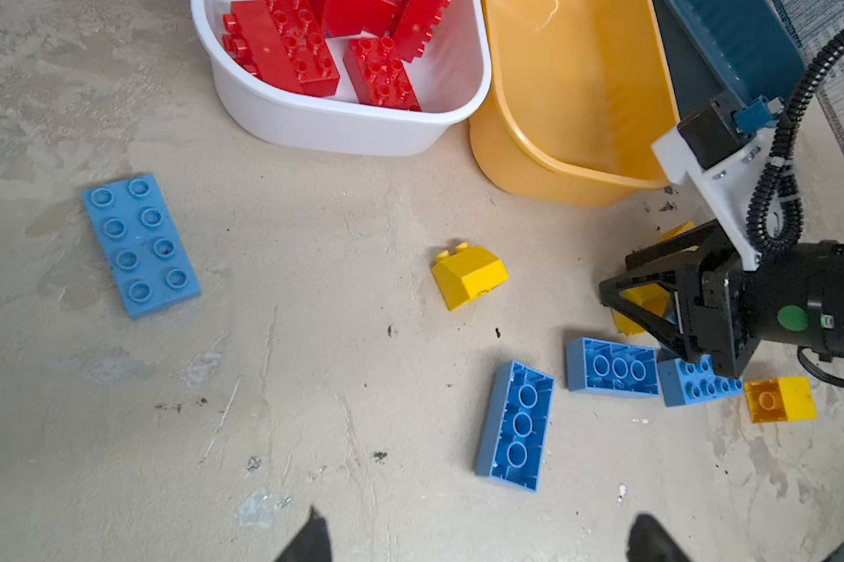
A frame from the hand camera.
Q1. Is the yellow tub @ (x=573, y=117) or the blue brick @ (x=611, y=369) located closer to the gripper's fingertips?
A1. blue brick

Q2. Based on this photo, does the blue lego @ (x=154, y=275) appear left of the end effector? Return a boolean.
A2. True

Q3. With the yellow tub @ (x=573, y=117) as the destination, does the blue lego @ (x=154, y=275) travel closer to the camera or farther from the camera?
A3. farther

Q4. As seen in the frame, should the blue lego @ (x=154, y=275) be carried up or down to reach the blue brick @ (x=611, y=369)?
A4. down

